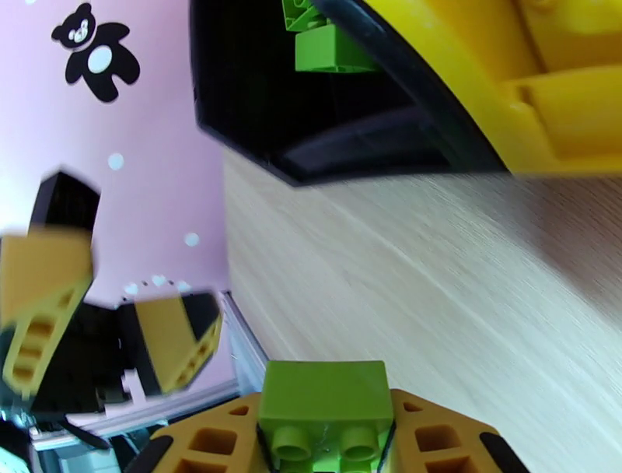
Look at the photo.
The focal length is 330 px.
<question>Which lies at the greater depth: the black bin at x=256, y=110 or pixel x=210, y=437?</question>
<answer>The black bin at x=256, y=110 is more distant.</answer>
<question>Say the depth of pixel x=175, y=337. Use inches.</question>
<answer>Depth: 6.1 in.</answer>
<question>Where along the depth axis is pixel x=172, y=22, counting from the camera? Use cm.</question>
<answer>That's 28.4 cm.</answer>
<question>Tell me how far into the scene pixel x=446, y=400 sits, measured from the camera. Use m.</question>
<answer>It's 0.153 m away.</answer>
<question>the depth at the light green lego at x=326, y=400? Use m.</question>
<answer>0.071 m.</answer>
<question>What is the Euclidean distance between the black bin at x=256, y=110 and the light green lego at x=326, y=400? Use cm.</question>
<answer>That's roughly 13.5 cm.</answer>
